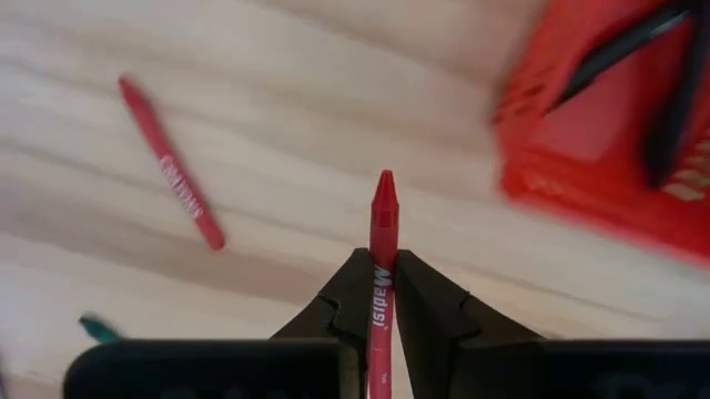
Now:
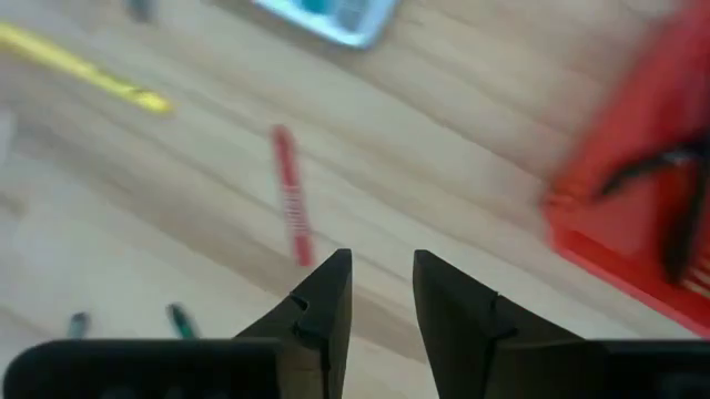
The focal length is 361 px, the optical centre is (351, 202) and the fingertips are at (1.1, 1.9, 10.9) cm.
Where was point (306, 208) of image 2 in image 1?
[195, 178]
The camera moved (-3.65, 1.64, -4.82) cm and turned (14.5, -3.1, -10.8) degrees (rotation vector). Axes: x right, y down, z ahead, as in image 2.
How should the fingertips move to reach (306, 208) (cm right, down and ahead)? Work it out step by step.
Match in image 1: (195, 178)
Lens distortion: small
With the camera's turn undone = (195, 178) rotated by (-14.5, 3.1, 10.8) degrees = (215, 242)
Parallax in x = 215 - 306 = -91 px
Pixels from centre = 215 - 351 = -136 px
Depth = (focal length * move right - pixels from centre * move ahead) / parallax = (361 * (-3.65) - (-136) * (-4.82)) / (-91) = (-1317.65 - 655.52) / (-91) = -1973.17 / (-91) = 21.7 cm
Right of the camera = (x - centre x) * depth / focal length = (306 - 351) * 21.7 / 361 = -2.7 cm
Down from the camera = (y - centre y) * depth / focal length = (208 - 202) * 21.7 / 361 = 0.4 cm
Offset = (right, down, depth) - fingertips = (-2.7, 0.4, 21.7) - (1.1, 1.9, 10.9) = (-3.8, -1.5, 10.8) cm
Between the fingers? no
